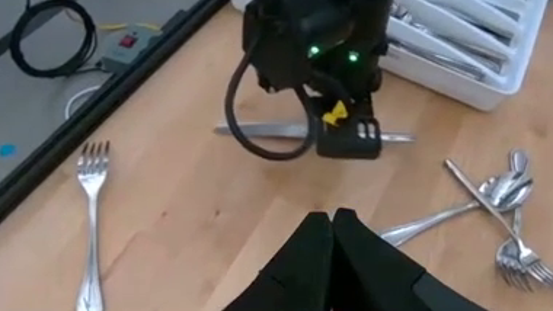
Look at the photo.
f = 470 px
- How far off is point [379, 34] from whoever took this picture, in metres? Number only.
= 0.379
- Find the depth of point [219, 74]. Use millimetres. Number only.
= 569
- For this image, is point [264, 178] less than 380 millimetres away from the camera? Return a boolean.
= False
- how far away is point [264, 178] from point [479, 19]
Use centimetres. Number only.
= 38.8
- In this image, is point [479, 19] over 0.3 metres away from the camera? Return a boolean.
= True
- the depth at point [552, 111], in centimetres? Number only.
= 56.7
